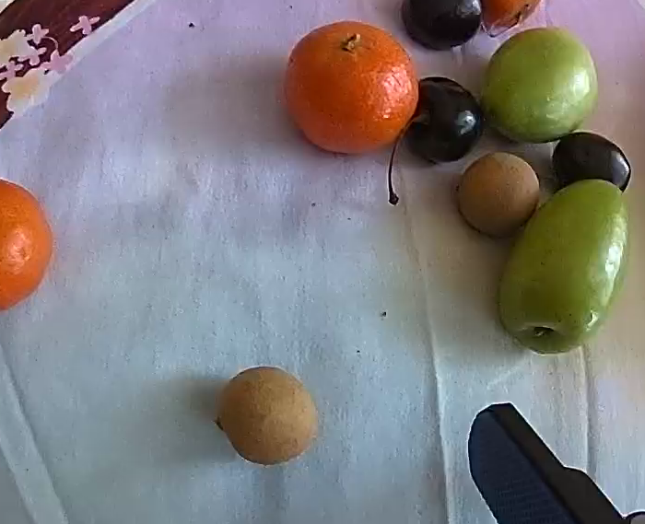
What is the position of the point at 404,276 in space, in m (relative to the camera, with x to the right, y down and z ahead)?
(0.034, 0.006, 0.233)

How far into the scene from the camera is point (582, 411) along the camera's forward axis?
22.8cm

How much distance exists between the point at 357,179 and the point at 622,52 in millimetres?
205

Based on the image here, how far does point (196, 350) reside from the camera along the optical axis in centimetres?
21.0

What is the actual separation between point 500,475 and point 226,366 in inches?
5.04

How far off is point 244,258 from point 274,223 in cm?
1.9

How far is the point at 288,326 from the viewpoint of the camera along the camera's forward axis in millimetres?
219

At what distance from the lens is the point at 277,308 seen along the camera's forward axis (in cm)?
22.0

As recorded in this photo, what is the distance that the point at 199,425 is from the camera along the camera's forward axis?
7.93 inches

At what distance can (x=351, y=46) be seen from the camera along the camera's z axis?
0.21 metres

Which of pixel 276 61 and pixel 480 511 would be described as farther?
pixel 276 61

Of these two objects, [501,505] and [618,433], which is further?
[618,433]

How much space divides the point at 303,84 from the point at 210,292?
9.1 cm

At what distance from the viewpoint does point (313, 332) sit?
0.22 meters

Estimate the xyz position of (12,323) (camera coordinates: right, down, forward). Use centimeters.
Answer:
(-12.2, 2.6, 20.0)

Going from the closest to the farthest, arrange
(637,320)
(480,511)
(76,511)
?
(76,511) < (480,511) < (637,320)

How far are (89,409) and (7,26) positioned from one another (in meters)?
0.20

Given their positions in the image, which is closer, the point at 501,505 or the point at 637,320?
the point at 501,505

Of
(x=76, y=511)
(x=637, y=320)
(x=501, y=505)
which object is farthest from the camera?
(x=637, y=320)

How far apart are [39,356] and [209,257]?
0.260 feet

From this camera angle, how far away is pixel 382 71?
8.36 inches

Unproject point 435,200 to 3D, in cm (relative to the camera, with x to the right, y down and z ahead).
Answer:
(5.0, -2.7, 24.6)

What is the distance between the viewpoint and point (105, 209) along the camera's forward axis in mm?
221
